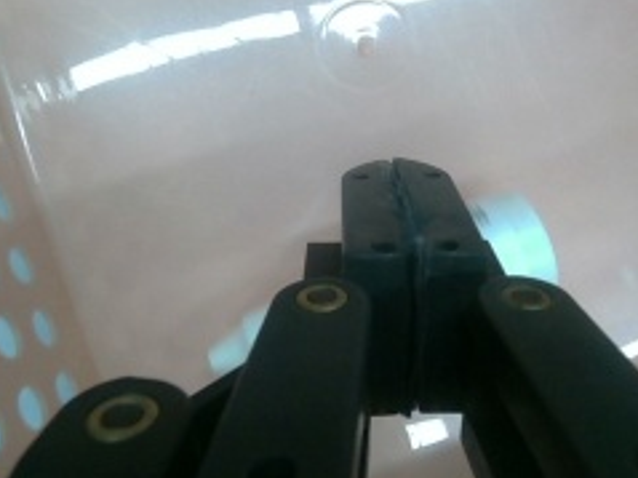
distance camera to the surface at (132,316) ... 0.158 m.
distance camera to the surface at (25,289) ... 0.136 m.
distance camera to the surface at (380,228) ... 0.096 m.
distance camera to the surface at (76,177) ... 0.158 m.
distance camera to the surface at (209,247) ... 0.159 m.
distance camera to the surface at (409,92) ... 0.161 m.
